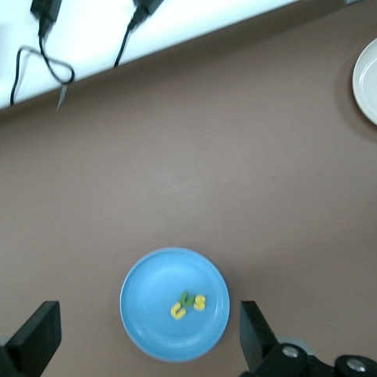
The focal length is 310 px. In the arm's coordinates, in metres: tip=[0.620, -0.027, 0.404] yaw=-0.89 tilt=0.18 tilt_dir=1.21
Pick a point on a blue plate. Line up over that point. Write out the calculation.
Blue plate: pixel (151, 333)
Where the gripper would land: (185, 238)
Gap right in the image: about -0.064 m
Gap up in the image: about -0.172 m
Image right, in the arm's axes = (cos(yaw), sin(yaw)) = (cos(-0.89), sin(-0.89)) = (0.629, -0.777)
Image up, in the arm's axes = (-sin(yaw), cos(yaw)) = (0.777, 0.629)
Move = gap right * image right + gap up * image up = -0.064 * (0.629, -0.777) + (-0.172) * (0.777, 0.629) = (-0.174, -0.058) m
Target = tip + move = (0.620, -0.027) + (-0.174, -0.058) = (0.446, -0.085) m
Length of the move = sqrt((-0.174)^2 + (-0.058)^2) = 0.183 m
Lined up already (within 0.02 m)? 0.183 >= 0.02, so no
